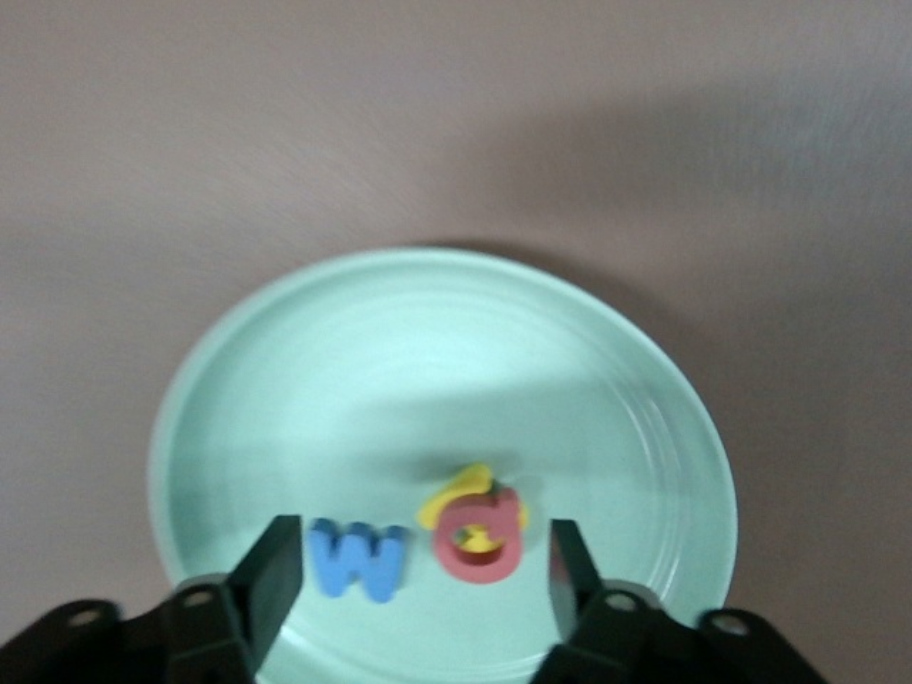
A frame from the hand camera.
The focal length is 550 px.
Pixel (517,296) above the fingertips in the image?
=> yes
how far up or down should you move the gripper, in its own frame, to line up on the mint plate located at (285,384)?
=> up 0.05 metres
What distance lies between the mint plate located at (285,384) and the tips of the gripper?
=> 0.08 metres
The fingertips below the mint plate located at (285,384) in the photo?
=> yes
